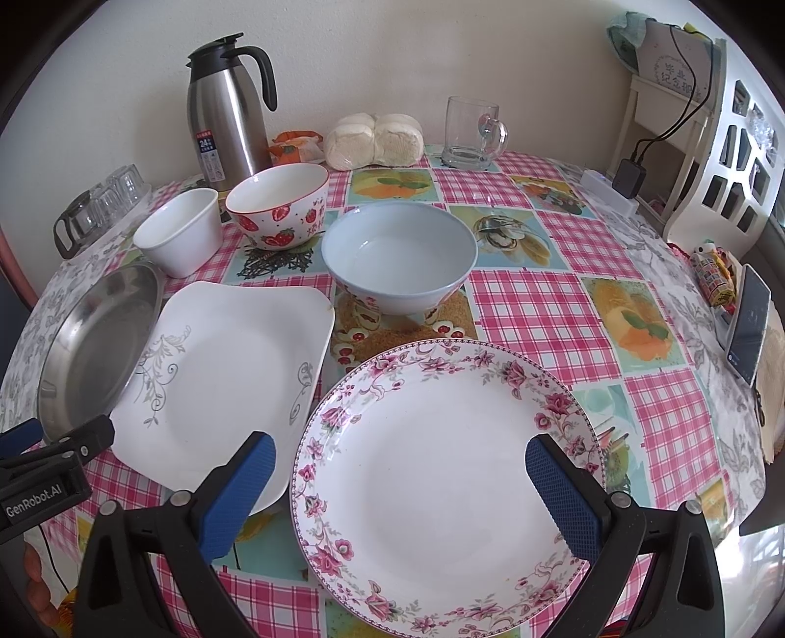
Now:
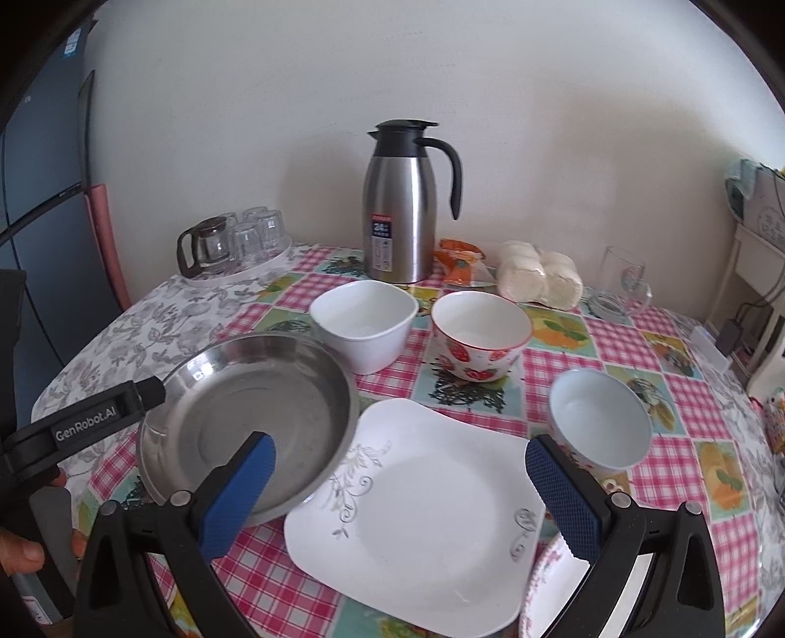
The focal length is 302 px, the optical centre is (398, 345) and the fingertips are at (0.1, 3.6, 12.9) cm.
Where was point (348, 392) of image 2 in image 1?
[156, 294]
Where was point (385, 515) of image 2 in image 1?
[186, 395]
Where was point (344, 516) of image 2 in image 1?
[155, 405]
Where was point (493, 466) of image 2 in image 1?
[281, 325]
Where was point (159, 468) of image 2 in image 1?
[52, 420]
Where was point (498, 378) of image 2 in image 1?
[305, 239]
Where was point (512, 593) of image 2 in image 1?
[285, 461]
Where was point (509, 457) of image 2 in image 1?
[293, 311]
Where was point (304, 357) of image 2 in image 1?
[133, 280]
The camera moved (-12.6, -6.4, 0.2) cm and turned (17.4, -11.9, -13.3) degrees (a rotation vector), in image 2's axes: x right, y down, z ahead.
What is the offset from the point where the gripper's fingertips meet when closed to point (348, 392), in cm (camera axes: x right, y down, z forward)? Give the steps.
Match in image 1: (156, 294)
Lens distortion: too large to triangulate
Depth ≈ 27.0 cm
Right of the camera = (x − centre x) × depth / focal length = (348 − 398) × 27.0 / 302 = -4.5 cm
Down from the camera = (y − centre y) × depth / focal length = (392 − 345) × 27.0 / 302 = 4.2 cm
Offset = (right, down, depth) − fingertips = (-4.5, 4.2, 27.0) − (0.1, 3.6, 12.9) = (-4.6, 0.6, 14.1) cm
Would closing now pinch that exact spot? no
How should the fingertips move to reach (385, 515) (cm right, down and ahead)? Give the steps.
Match in image 1: (186, 395)
Lens distortion: too large to triangulate
Depth ≈ 20.4 cm
Right of the camera ≈ -1.0 cm
Down from the camera ≈ 12.9 cm
Offset = (right, down, depth) − fingertips = (-1.0, 12.9, 20.4) − (0.1, 3.6, 12.9) = (-1.1, 9.3, 7.5) cm
Would closing now pinch that exact spot? no
